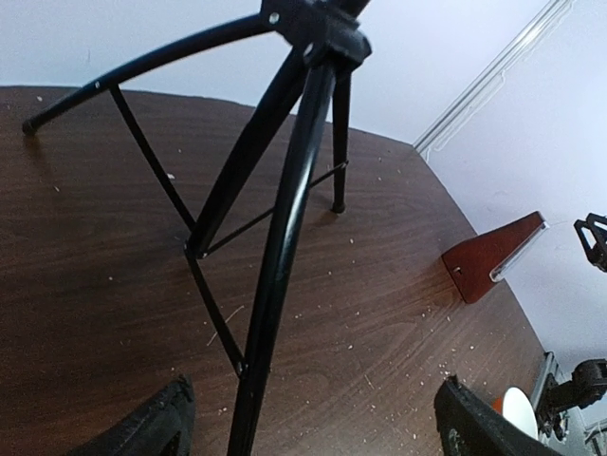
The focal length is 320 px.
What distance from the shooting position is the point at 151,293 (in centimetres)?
24.4

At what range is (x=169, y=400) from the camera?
7.8 centimetres

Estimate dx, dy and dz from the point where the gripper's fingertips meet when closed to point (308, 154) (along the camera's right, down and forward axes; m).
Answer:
(-0.003, -0.087, 0.037)

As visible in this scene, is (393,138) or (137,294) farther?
(393,138)

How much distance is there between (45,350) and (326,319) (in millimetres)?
270

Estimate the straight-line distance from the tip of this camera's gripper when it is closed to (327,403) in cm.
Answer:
20.8

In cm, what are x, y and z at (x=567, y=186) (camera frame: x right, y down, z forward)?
(65.5, -12.9, 63.3)

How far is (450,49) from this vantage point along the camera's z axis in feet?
2.006

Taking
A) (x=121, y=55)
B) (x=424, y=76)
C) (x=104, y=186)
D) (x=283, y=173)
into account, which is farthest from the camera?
(x=424, y=76)

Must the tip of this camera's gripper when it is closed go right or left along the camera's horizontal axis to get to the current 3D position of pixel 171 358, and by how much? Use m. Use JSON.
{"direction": "left", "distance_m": 0.112}

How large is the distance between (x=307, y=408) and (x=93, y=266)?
0.224m

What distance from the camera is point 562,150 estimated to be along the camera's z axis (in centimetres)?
63.0

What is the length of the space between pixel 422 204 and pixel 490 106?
16.30 inches

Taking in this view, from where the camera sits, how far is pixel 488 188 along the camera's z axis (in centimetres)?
79.7

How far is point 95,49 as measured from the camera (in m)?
0.300

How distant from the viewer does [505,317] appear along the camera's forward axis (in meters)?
0.601

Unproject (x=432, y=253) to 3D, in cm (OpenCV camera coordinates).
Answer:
(22.0, 2.9, 56.0)

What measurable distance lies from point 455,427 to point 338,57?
5.74 inches

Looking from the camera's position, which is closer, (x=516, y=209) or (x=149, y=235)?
(x=149, y=235)

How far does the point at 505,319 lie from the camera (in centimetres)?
59.7

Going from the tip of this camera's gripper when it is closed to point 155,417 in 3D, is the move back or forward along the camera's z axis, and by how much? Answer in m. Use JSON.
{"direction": "back", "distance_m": 0.025}

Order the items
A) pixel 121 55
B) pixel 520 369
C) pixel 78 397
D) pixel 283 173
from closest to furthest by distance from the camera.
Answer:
1. pixel 283 173
2. pixel 78 397
3. pixel 121 55
4. pixel 520 369

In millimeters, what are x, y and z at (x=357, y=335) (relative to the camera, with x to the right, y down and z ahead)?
(50, 110, 345)

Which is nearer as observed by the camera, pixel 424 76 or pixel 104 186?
pixel 104 186

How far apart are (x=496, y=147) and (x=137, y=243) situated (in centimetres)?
88.0

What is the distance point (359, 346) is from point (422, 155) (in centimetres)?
75.7

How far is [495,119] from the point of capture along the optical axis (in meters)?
0.755
